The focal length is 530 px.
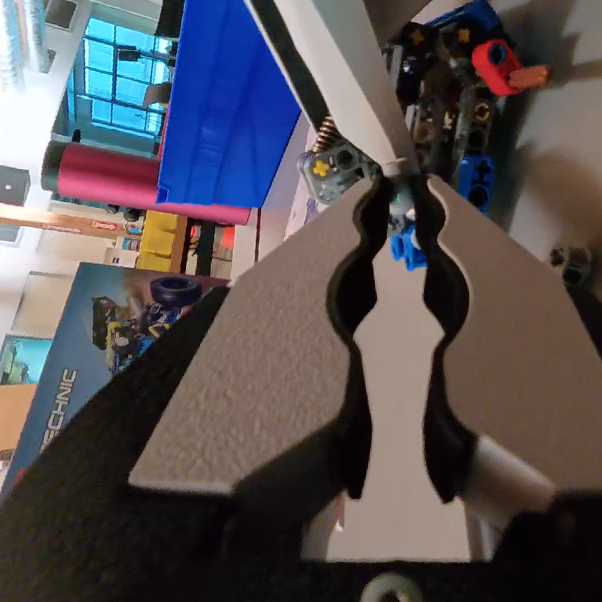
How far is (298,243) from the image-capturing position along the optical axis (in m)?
0.11

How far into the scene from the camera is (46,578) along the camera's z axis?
0.215 ft

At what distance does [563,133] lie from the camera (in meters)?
0.13

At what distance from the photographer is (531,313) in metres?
0.09

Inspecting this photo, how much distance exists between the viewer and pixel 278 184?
511 millimetres

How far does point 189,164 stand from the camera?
0.50m

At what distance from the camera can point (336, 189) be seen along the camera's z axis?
15.7cm

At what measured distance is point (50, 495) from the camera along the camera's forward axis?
7.3 centimetres
